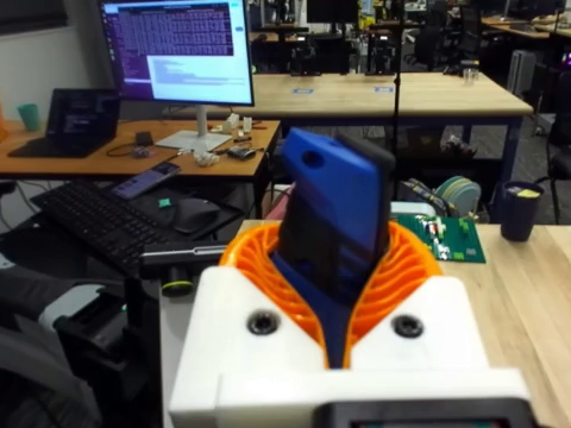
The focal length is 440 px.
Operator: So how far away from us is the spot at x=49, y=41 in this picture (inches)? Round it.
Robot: 96in
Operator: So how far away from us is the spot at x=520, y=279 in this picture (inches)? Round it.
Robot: 28in
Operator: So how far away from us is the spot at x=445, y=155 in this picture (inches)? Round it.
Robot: 78in
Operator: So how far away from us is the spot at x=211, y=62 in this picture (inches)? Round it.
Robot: 50in
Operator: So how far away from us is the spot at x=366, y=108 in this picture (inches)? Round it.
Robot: 66in
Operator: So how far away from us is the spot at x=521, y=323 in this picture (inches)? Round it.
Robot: 24in
